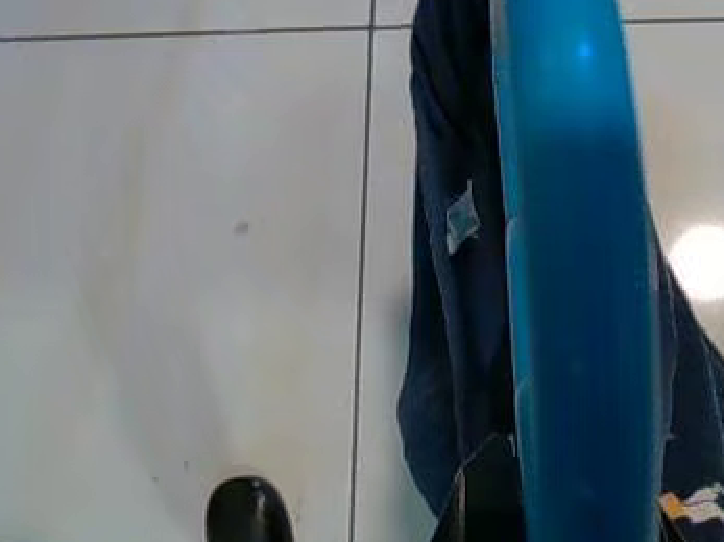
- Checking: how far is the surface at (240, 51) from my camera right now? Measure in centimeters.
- 73.8 centimeters
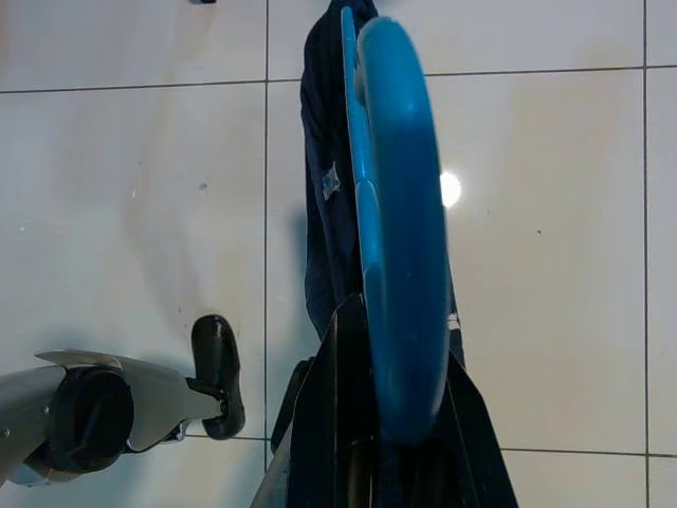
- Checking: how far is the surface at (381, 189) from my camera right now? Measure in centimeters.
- 6.0 centimeters
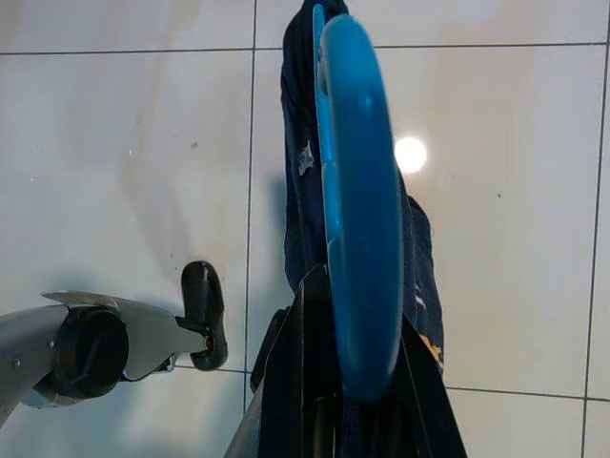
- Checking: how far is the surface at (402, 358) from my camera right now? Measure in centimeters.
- 7.2 centimeters
